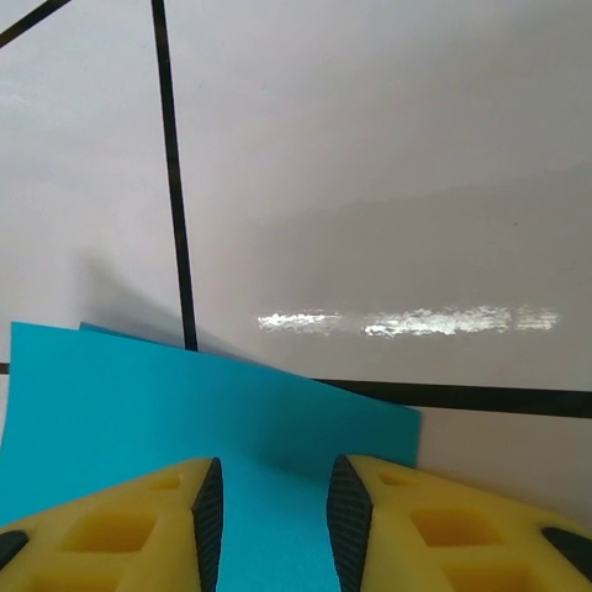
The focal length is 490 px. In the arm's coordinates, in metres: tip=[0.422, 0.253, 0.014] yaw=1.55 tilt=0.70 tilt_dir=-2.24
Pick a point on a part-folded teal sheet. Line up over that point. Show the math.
Part-folded teal sheet: pixel (106, 410)
Spot straight below the gripper: (300, 469)
Offset right in the image ≈ -0.057 m
Offset up in the image ≈ 0.005 m
Image right, in the arm's axes = (cos(yaw), sin(yaw)) = (cos(1.55), sin(1.55)) = (0.021, 1.000)
Image up, in the arm's axes = (-sin(yaw), cos(yaw)) = (-1.000, 0.021)
Move = offset right · image right + offset up · image up = -0.057 · (0.021, 1.000) + 0.005 · (-1.000, 0.021) = (-0.006, -0.057) m
New position = tip + move = (0.422, 0.253) + (-0.006, -0.057) = (0.416, 0.196) m
Length of the move = √((-0.006)² + (-0.057)²) = 0.057 m
Lined up before moving (within 0.02 m)? 0.057 ≥ 0.02, so no
